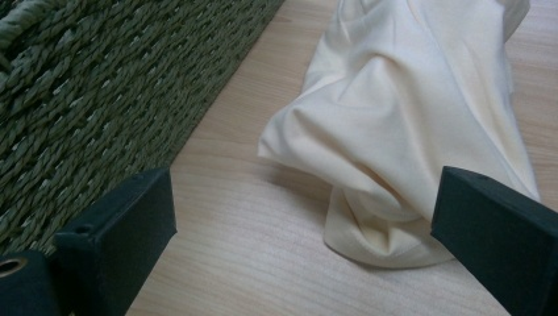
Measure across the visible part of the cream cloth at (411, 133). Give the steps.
Actual size ~ 12.7 cm
Opposite edges: (263, 133), (519, 133)
Size in the image = 519 - 263 = 256 px
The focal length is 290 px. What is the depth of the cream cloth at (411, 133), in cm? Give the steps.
Depth = focal length * actual size / size in the image = 290 * 12.7 / 256 = 14.4 cm
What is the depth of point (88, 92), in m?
0.13
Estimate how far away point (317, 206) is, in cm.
17.8
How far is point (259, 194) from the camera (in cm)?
18.6
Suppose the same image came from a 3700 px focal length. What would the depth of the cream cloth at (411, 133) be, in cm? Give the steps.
Depth = focal length * actual size / size in the image = 3700 * 12.7 / 256 = 183.6 cm
